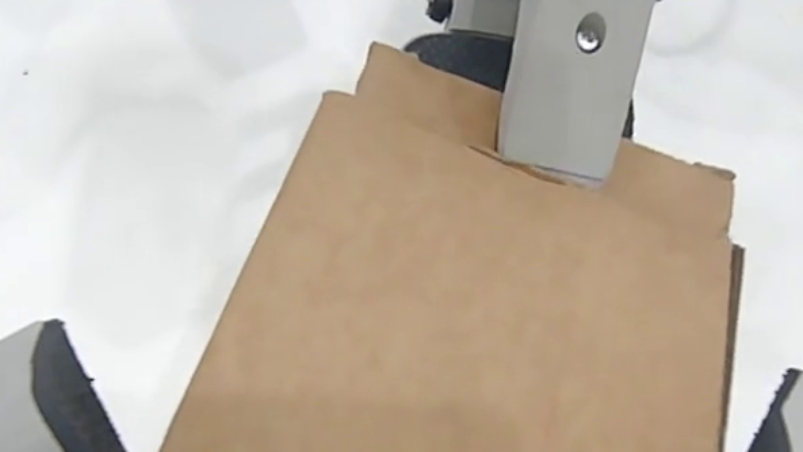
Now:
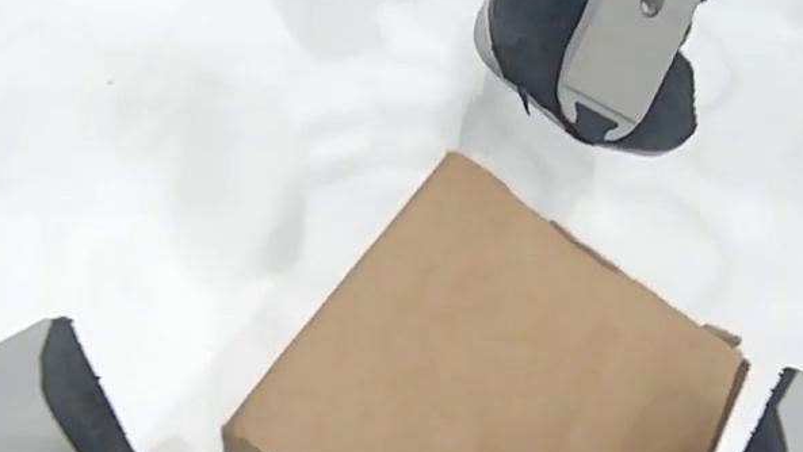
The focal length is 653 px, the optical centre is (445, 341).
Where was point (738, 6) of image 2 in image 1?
out of view
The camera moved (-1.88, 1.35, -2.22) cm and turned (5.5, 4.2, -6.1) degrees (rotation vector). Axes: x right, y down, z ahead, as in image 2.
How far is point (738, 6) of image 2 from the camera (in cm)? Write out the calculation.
Same point in image 1: out of view, so can't triangulate
Depth by eye ~ 34.7 cm
